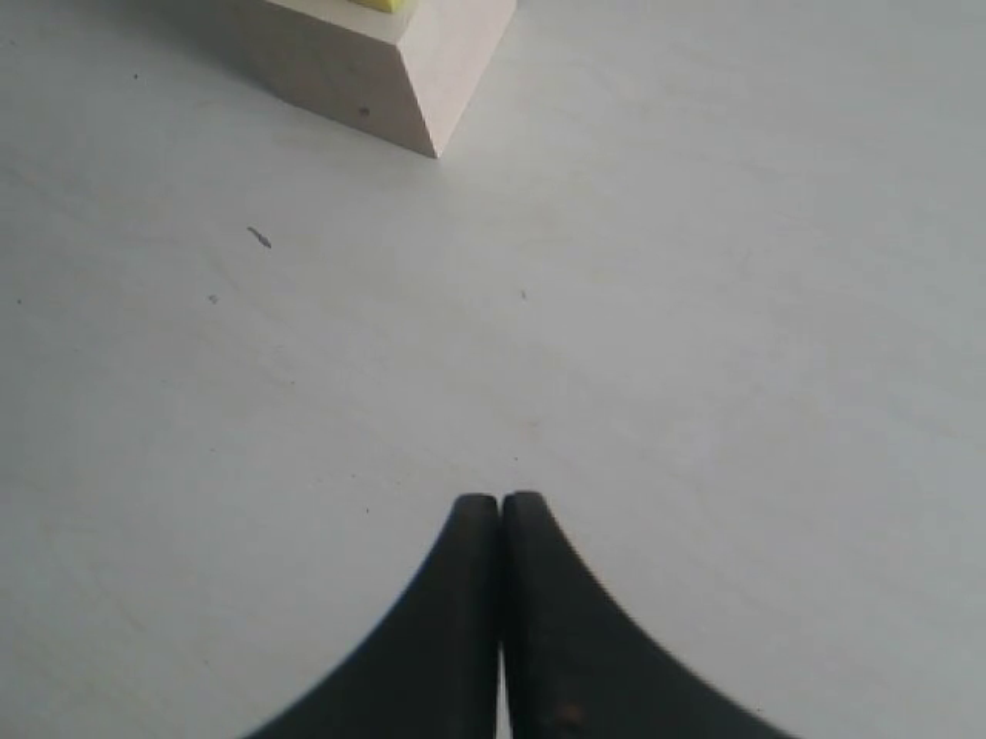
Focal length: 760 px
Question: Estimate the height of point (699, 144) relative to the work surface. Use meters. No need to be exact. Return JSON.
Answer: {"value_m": 0.00}

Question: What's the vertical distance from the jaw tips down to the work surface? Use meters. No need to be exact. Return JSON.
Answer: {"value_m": 0.17}

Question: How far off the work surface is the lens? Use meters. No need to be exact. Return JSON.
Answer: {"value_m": 0.30}

